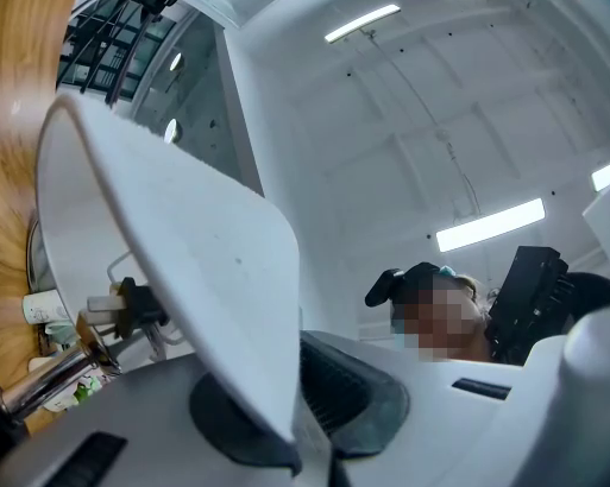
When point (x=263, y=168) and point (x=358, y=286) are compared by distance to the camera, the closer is point (x=263, y=168).
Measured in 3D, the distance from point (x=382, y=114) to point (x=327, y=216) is 1.80 meters.
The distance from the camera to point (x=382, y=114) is 2.25 meters.
